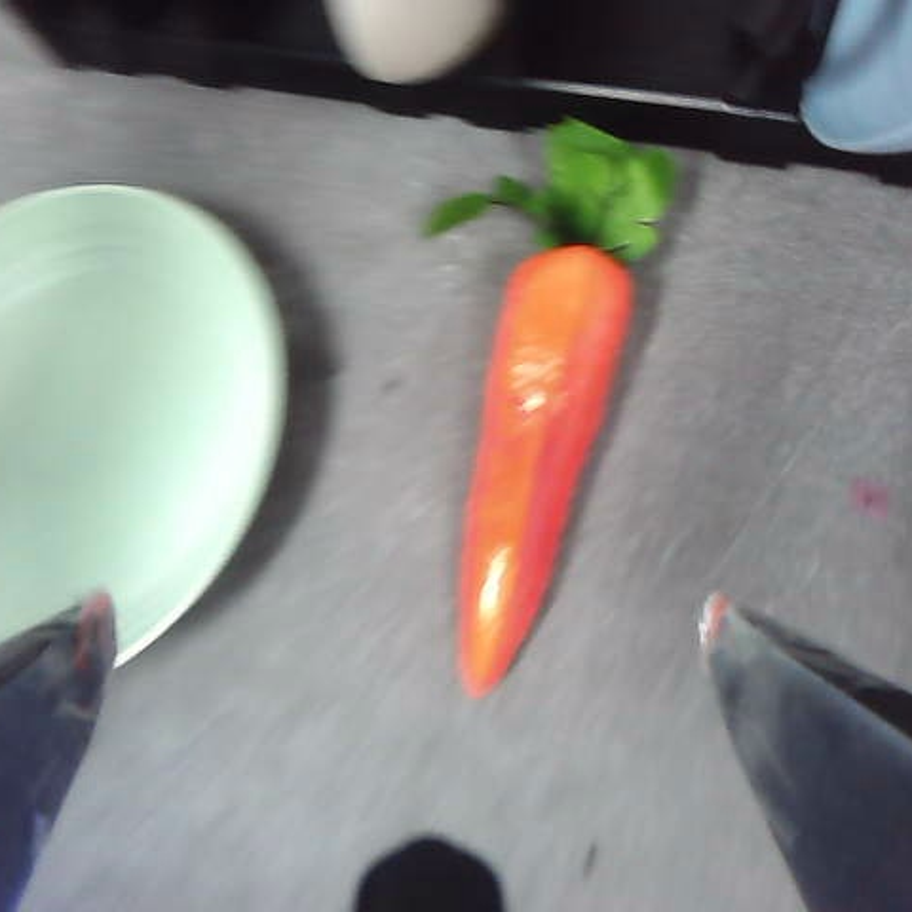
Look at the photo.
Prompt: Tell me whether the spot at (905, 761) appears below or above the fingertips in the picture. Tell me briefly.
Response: The spot at (905, 761) appears below the fingertips in the picture.

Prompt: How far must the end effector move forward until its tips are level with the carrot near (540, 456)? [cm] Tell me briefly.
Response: Close to 12.5 cm.

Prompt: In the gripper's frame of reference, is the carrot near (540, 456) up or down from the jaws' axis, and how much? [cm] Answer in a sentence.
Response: The gripper should go 2.2 cm down.

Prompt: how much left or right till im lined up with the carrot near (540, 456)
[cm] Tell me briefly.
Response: Approximately 3.8 cm right.

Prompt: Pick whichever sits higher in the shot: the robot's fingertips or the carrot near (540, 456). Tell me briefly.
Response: The carrot near (540, 456) is higher in the shot.

